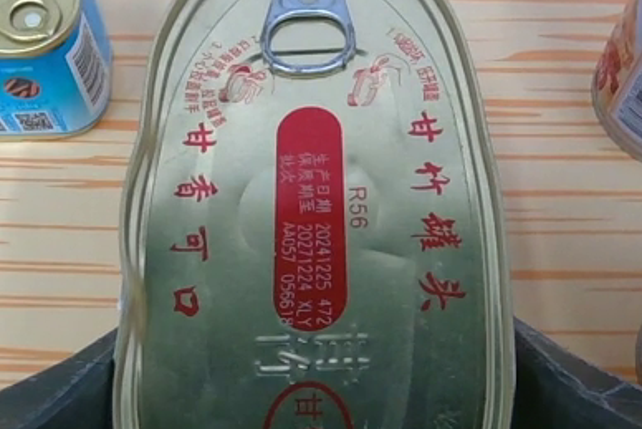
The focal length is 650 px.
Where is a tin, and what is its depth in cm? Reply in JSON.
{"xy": [315, 385], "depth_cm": 9.7}
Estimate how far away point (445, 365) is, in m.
0.101
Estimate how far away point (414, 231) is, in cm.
10.5
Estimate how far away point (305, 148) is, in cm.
10.9
